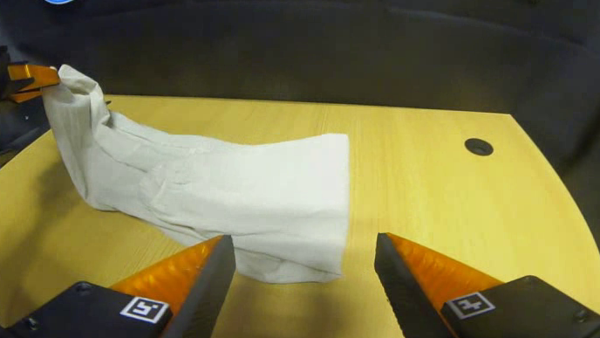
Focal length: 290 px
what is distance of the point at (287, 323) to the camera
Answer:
About 9.2 inches.
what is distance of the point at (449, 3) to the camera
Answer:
About 12.5 inches.
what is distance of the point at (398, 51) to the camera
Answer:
About 16.4 inches.
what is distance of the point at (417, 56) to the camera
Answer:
About 16.3 inches.
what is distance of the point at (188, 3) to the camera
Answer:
About 15.1 inches.
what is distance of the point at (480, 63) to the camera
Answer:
About 15.4 inches.
